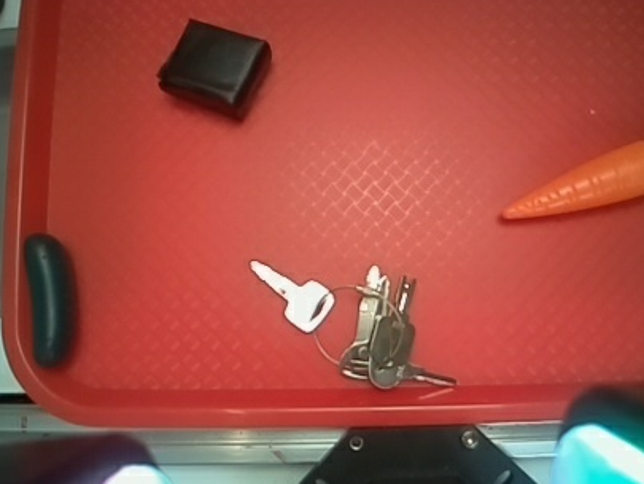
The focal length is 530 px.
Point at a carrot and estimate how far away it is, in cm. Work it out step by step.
Location: (600, 182)
Endpoints: (605, 155), (621, 202)
Span in pixels = sqrt((621 - 605)^2 + (202 - 155)^2) = 50 px
True span: about 2.7 cm
Depth = focal length * true span / span in pixels = 530 * 2.7 / 50 = 28.6 cm
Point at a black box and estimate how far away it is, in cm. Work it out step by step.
Location: (215, 67)
Endpoints: (175, 49), (259, 84)
Span in pixels = sqrt((259 - 175)^2 + (84 - 49)^2) = 91 px
True span: about 5.0 cm
Depth = focal length * true span / span in pixels = 530 * 5.0 / 91 = 29.1 cm
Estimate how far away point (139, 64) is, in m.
0.31
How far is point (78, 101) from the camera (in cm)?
30.4
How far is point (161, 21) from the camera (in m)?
0.31
